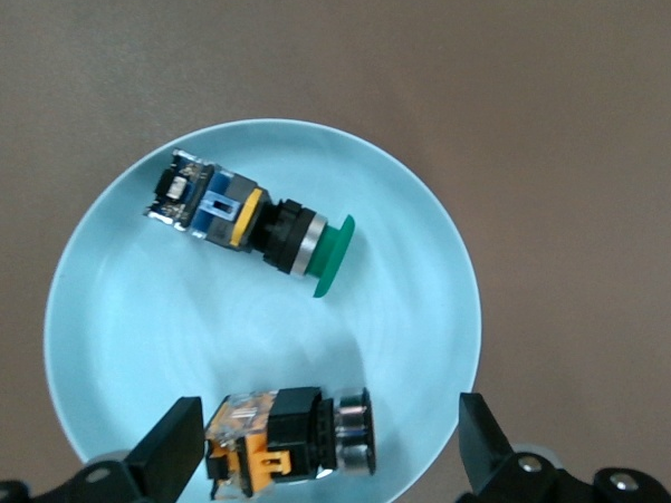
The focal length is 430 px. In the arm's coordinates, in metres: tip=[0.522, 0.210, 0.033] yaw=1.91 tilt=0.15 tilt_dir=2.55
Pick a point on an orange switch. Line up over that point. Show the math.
Orange switch: pixel (291, 436)
Where the gripper would land: (328, 370)
Offset right in the picture ≈ -0.016 m
Offset up in the picture ≈ -0.016 m
Picture right, in the arm's axes = (cos(yaw), sin(yaw)) = (cos(1.91), sin(1.91)) = (-0.333, 0.943)
Picture up, in the arm's axes = (-sin(yaw), cos(yaw)) = (-0.943, -0.333)
Move = offset right × picture right + offset up × picture up = -0.016 × (-0.333, 0.943) + (-0.016) × (-0.943, -0.333) = (0.020, -0.010) m
Target = tip + move = (0.522, 0.210) + (0.020, -0.010) = (0.542, 0.200) m
Length of the move = √(0.020² + (-0.010)²) = 0.022 m
Lined up before moving (within 0.02 m)? 0.022 ≥ 0.02, so no
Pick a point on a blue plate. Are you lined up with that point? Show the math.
Blue plate: pixel (124, 336)
Where the gripper would land: (328, 370)
Offset right in the picture ≈ -0.091 m
Offset up in the picture ≈ 0.021 m
Picture right, in the arm's axes = (cos(yaw), sin(yaw)) = (cos(1.91), sin(1.91)) = (-0.333, 0.943)
Picture up, in the arm's axes = (-sin(yaw), cos(yaw)) = (-0.943, -0.333)
Move = offset right × picture right + offset up × picture up = -0.091 × (-0.333, 0.943) + 0.021 × (-0.943, -0.333) = (0.010, -0.093) m
Target = tip + move = (0.522, 0.210) + (0.010, -0.093) = (0.532, 0.117) m
Length of the move = √(0.010² + (-0.093)²) = 0.094 m
Lined up (within 0.02 m)? 0.094 ≥ 0.02, so no
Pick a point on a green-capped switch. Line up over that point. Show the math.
Green-capped switch: pixel (251, 224)
Where the gripper would land: (328, 370)
Offset right in the picture ≈ -0.030 m
Offset up in the picture ≈ 0.069 m
Picture right, in the arm's axes = (cos(yaw), sin(yaw)) = (cos(1.91), sin(1.91)) = (-0.333, 0.943)
Picture up, in the arm's axes = (-sin(yaw), cos(yaw)) = (-0.943, -0.333)
Move = offset right × picture right + offset up × picture up = -0.030 × (-0.333, 0.943) + 0.069 × (-0.943, -0.333) = (-0.055, -0.051) m
Target = tip + move = (0.522, 0.210) + (-0.055, -0.051) = (0.467, 0.159) m
Length of the move = √((-0.055)² + (-0.051)²) = 0.075 m
Lined up before moving (within 0.02 m)? 0.075 ≥ 0.02, so no
